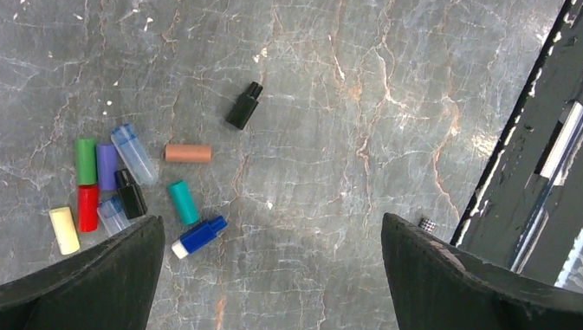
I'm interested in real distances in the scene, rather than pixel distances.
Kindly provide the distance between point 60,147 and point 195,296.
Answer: 5.6 inches
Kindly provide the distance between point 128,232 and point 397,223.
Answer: 3.5 inches
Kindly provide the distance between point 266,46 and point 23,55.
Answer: 6.1 inches
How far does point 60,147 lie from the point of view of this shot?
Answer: 9.5 inches
